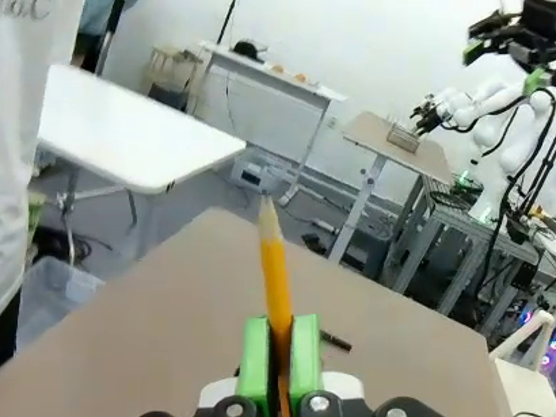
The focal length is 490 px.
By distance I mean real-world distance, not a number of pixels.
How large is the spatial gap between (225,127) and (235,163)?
2.575 ft

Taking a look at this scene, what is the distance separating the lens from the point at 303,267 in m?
0.874

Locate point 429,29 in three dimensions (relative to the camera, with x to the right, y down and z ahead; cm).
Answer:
(125.3, -149.7, 377.9)

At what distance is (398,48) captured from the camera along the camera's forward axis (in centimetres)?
389.0

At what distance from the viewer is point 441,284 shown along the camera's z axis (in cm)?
262.5

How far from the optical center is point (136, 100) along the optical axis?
4.702ft

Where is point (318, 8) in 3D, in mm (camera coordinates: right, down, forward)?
(339, -1706, 3957)

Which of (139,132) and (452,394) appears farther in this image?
(139,132)

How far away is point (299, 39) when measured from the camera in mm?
4077

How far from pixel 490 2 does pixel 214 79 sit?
249.3cm

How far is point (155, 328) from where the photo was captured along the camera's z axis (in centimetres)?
58.4

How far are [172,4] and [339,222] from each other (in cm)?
253.1

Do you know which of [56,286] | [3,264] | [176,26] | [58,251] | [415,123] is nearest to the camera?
[3,264]

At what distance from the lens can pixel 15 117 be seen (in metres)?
0.533

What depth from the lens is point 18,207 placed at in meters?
0.597

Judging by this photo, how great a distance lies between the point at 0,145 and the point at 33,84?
0.092 metres

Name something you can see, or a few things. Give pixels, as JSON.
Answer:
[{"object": "pencil", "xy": [274, 275]}]

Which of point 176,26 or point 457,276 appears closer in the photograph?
point 457,276
